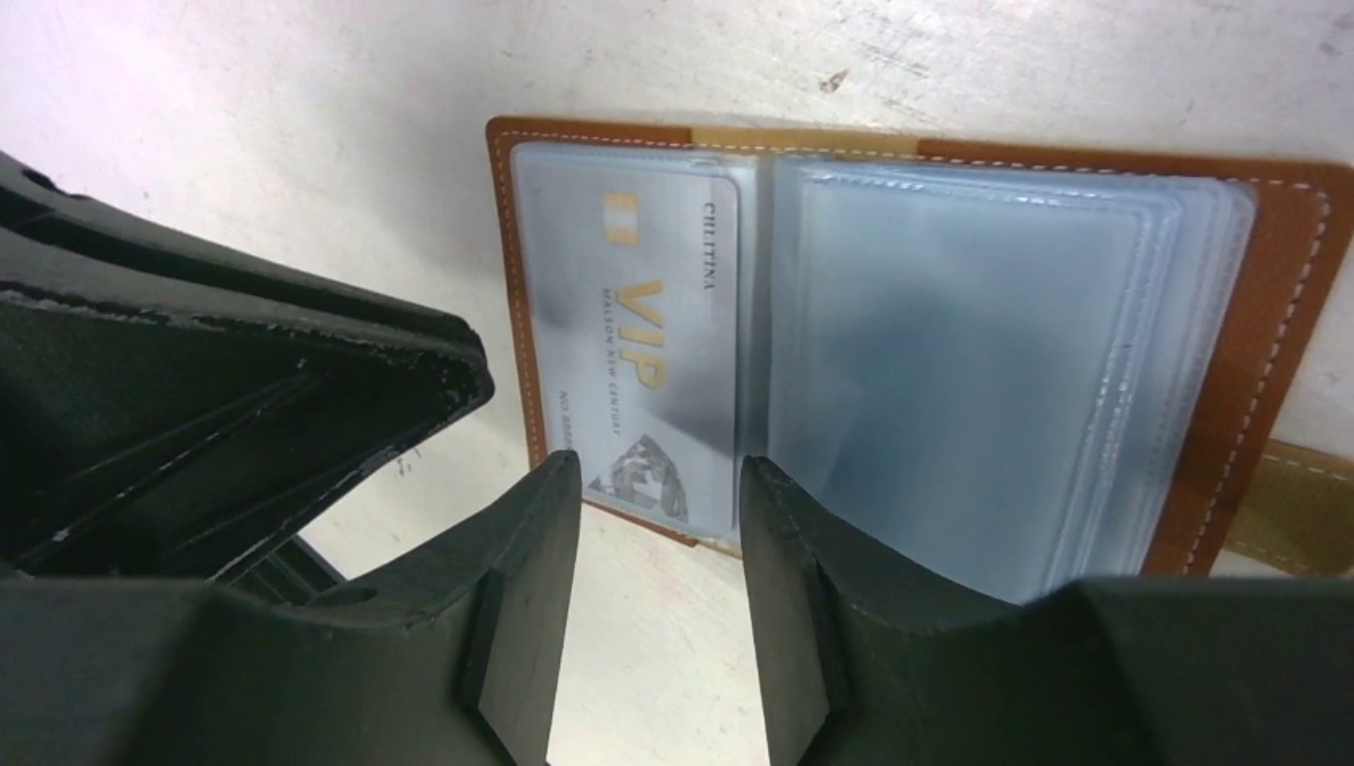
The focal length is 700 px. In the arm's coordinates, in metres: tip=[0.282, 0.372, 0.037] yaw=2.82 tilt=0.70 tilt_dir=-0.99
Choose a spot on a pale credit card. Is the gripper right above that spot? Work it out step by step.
Pale credit card: at (628, 211)
Going straight down, the gripper lands at: (695, 435)
Error right in the image ≈ -0.019 m
Error up in the image ≈ 0.050 m
Image right, in the arm's axes = (cos(yaw), sin(yaw)) = (cos(2.82), sin(2.82)) = (-0.949, 0.316)
Image up, in the arm's axes = (-sin(yaw), cos(yaw)) = (-0.316, -0.949)
Move = error right × image right + error up × image up = -0.019 × (-0.949, 0.316) + 0.050 × (-0.316, -0.949) = (0.002, -0.053) m
Goal = tip + move = (0.282, 0.372) + (0.002, -0.053) = (0.284, 0.319) m
Length of the move = √(0.002² + (-0.053)²) = 0.053 m
Lined up (within 0.02 m)? 0.053 ≥ 0.02, so no
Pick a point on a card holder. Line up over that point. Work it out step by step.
Card holder: at (993, 342)
Going straight down, the gripper lands at: (695, 435)
Error right in the image ≈ 0.059 m
Error up in the image ≈ 0.039 m
Image right, in the arm's axes = (cos(yaw), sin(yaw)) = (cos(2.82), sin(2.82)) = (-0.949, 0.316)
Image up, in the arm's axes = (-sin(yaw), cos(yaw)) = (-0.316, -0.949)
Move = error right × image right + error up × image up = 0.059 × (-0.949, 0.316) + 0.039 × (-0.316, -0.949) = (-0.068, -0.018) m
Goal = tip + move = (0.282, 0.372) + (-0.068, -0.018) = (0.214, 0.354) m
Length of the move = √((-0.068)² + (-0.018)²) = 0.070 m
Lined up already (within 0.02 m)? 0.070 ≥ 0.02, so no
